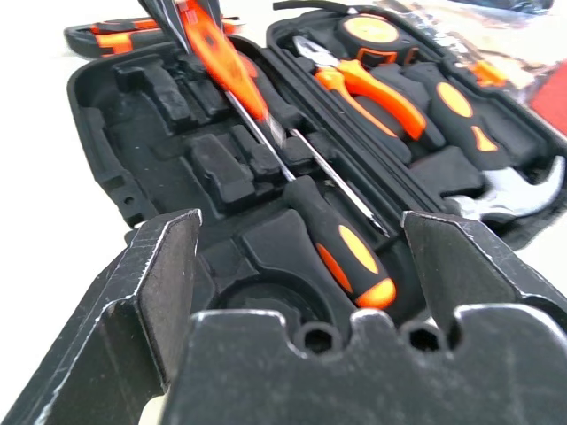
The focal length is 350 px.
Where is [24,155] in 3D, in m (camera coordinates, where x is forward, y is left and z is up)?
(0.217, 0.161, 0.033)

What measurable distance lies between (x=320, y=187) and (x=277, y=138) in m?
0.042

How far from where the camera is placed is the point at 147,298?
0.198 feet

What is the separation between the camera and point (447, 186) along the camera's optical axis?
0.723 ft

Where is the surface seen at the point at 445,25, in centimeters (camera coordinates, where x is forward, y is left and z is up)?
(34.0, -15.9, 17.8)

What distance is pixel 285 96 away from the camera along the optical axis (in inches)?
9.83

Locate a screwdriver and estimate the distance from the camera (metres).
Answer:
[341, 239], 0.185 metres

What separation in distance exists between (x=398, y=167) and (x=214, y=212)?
11.6 centimetres

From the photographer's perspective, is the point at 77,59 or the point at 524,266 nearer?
the point at 524,266

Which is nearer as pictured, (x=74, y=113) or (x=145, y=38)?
(x=74, y=113)

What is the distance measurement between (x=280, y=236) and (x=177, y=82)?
5.76 inches

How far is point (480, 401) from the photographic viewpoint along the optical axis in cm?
3.9

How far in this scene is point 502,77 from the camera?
0.306 meters

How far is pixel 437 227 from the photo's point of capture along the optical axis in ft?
0.274

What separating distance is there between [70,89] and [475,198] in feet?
0.867

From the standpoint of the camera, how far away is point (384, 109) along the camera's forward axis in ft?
0.859

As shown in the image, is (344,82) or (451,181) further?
(344,82)

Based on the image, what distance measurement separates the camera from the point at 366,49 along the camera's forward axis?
0.944ft
